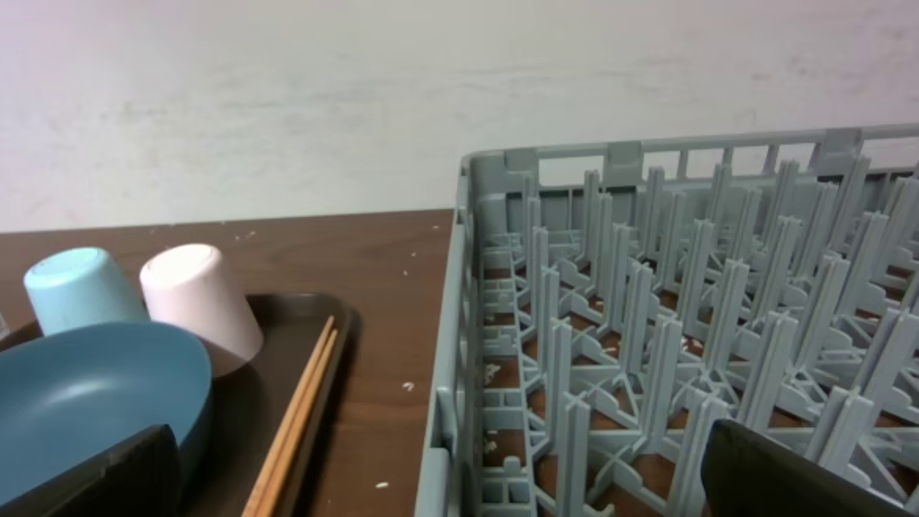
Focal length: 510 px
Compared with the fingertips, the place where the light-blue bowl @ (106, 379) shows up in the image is higher.
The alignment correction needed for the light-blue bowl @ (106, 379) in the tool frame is 243 mm left and 143 mm down.
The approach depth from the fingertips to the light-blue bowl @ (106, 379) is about 225 mm.
